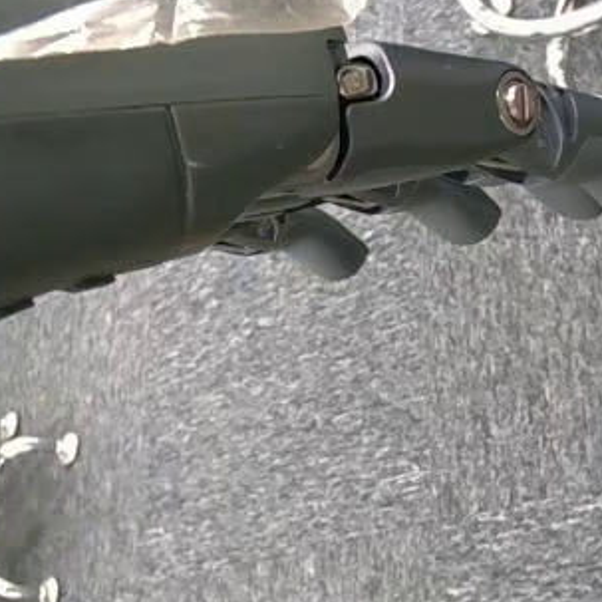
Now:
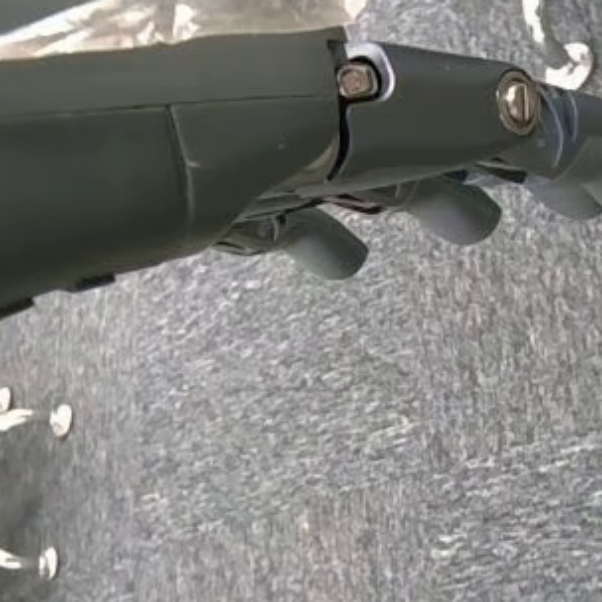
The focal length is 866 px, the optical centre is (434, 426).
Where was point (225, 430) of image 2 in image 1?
[232, 467]
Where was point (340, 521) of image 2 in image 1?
[347, 567]
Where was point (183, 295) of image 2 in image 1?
[194, 328]
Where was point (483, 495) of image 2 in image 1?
[494, 549]
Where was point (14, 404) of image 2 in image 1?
[21, 430]
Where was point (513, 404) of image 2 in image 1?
[526, 457]
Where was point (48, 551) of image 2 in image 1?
[49, 581]
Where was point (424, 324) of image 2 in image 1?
[437, 371]
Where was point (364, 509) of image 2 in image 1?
[371, 556]
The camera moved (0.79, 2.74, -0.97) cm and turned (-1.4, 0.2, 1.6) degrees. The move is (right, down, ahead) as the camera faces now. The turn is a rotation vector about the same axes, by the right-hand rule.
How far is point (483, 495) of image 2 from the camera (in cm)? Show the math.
In image 1: (494, 549)
Lens distortion: small
Corrected for the turn = (494, 549) rotated by (1.4, -0.2, -1.6) degrees = (494, 526)
Parallax in y = 526 - 495 = 31 px
Pixels from centre = 526 - 426 = 100 px
Depth = (focal length × move down - pixels from centre × move ahead) / parallax = (866 × 2.74 - 100 × (-0.97)) / 31 = (2372.84 - (-97)) / 31 = 2469.84 / 31 = 79.7 cm
